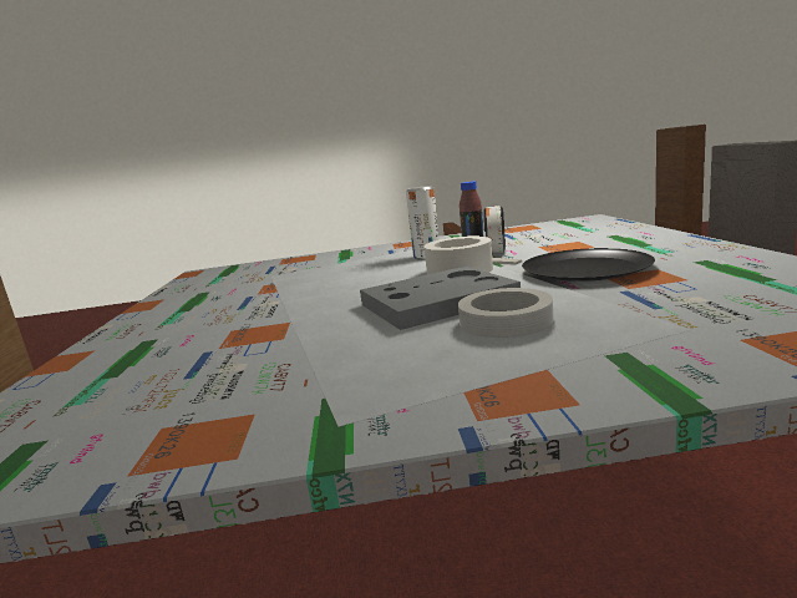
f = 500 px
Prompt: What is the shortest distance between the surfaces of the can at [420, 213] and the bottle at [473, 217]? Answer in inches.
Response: 1.9

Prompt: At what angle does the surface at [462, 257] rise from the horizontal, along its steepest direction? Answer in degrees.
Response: 90

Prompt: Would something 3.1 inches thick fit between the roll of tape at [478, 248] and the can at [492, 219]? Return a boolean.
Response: false

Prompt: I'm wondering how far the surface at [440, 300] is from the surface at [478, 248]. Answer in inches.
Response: 8.0

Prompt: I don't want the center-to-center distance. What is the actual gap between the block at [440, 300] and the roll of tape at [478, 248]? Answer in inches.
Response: 0.4

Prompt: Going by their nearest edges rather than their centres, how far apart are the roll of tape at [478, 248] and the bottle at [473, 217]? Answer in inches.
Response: 3.8

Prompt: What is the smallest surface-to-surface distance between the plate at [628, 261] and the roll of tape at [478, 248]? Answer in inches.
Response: 2.0

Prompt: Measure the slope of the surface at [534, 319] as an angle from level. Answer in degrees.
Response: 90

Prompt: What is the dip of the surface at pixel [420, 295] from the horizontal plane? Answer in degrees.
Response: 0

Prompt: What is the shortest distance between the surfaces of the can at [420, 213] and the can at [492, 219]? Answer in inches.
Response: 3.5

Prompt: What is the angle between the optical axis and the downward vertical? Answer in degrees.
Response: 74

